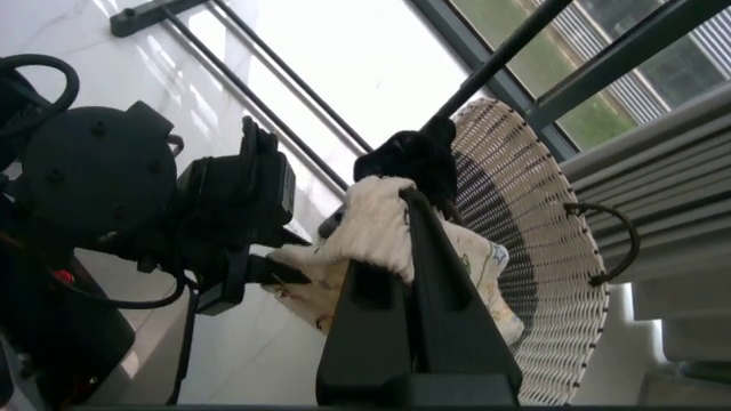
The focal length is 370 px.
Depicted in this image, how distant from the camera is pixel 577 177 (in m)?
1.11

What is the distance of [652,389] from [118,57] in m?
1.82

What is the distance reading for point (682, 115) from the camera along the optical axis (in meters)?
0.87

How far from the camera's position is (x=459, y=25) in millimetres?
1314

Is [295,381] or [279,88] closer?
[295,381]

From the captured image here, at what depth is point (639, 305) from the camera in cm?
120.1

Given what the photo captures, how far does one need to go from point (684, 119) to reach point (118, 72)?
1.36 m

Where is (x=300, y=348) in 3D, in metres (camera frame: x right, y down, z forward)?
(-0.148, 0.322, 0.836)

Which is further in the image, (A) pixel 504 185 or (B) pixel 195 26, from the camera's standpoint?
(B) pixel 195 26

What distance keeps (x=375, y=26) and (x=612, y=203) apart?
920mm

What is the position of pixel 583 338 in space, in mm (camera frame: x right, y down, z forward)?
(355, 215, 599)

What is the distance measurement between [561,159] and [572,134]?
102mm

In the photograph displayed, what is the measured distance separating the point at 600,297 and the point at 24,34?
51.27 inches

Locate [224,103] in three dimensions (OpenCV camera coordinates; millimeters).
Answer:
(-367, -270, 950)

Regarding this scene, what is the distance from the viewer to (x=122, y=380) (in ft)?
1.66

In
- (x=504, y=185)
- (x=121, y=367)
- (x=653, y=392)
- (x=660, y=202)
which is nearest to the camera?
(x=121, y=367)

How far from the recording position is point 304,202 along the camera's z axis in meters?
0.94

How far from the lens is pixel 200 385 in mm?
739

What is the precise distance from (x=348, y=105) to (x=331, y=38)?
244 mm

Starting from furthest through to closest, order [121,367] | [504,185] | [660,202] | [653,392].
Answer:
1. [653,392]
2. [660,202]
3. [504,185]
4. [121,367]

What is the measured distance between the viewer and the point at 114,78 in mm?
863

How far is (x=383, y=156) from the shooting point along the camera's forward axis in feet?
1.83

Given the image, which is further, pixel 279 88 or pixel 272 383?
pixel 279 88
